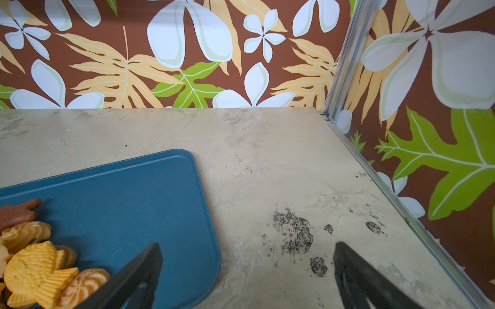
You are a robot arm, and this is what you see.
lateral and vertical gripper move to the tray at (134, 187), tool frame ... 7 in left, then 3 in down
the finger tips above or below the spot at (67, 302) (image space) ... above
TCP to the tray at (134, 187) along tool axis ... 6 in
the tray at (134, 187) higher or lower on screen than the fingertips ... higher
